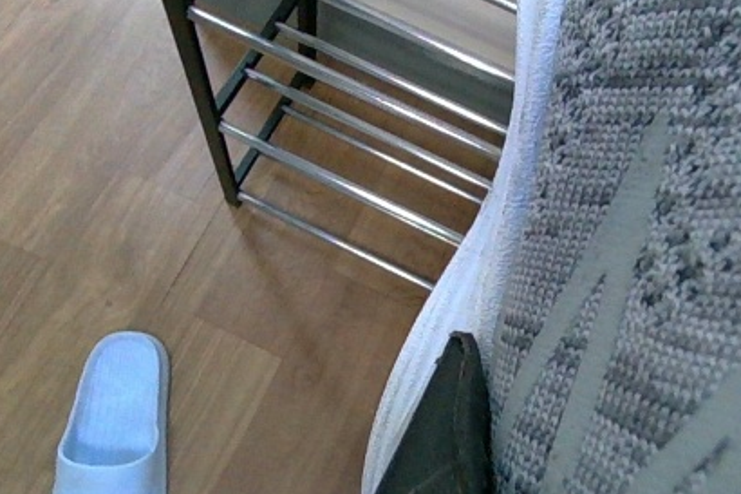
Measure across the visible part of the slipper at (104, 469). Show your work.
Actual size ≈ 8.7 cm
Edge pixels: (56, 462), (165, 478)
Size in the image = √((165 − 56)² + (478 − 462)²) = 110 px
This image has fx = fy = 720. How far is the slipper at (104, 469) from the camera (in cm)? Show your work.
Depth = focal length × actual size / size in the image = 720 × 8.7 / 110 = 56.9 cm
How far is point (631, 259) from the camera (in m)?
0.071
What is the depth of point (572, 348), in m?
0.074
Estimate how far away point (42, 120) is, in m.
0.734
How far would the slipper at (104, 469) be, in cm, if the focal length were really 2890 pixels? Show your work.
Depth = focal length × actual size / size in the image = 2890 × 8.7 / 110 = 228.6 cm
